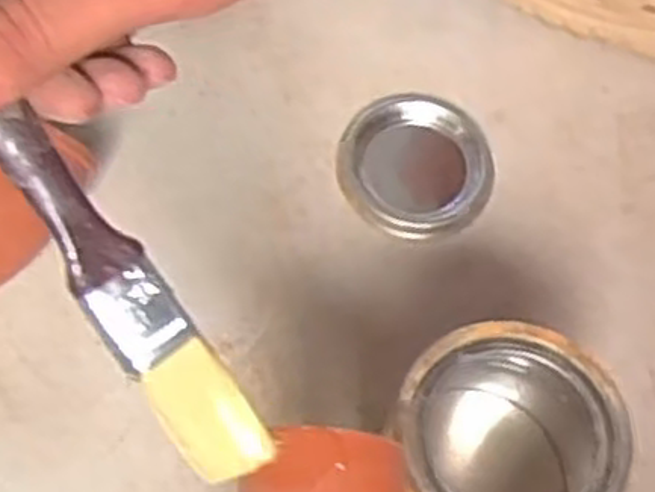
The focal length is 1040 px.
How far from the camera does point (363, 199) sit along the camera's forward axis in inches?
19.90

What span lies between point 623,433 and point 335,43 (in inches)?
10.89

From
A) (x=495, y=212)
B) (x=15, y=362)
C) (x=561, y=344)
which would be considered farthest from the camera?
(x=495, y=212)

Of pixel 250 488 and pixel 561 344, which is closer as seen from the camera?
pixel 250 488

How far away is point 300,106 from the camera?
1.787 feet

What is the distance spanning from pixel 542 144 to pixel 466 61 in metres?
0.064

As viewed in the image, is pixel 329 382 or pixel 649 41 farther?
pixel 649 41

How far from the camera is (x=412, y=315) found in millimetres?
493

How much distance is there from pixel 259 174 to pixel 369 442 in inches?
8.85

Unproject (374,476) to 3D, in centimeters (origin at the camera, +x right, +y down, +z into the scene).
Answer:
(1.5, 7.2, 32.5)

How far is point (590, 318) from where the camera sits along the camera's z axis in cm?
49.7

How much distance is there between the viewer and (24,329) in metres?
0.474

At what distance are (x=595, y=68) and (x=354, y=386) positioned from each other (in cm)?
22.1

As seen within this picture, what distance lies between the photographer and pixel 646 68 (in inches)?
21.77

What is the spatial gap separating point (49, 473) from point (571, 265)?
0.862ft

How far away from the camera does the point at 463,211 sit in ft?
1.692

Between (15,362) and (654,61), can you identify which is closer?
(15,362)

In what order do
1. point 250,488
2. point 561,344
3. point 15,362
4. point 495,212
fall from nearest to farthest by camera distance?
point 250,488
point 561,344
point 15,362
point 495,212

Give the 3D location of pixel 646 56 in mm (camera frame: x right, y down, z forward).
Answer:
(168, -99, 552)

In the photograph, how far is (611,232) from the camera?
0.518m

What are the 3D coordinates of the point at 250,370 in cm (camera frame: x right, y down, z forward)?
(-3.5, 5.6, 47.1)

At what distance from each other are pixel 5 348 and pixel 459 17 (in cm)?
29.5

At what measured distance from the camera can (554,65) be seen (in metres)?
0.558
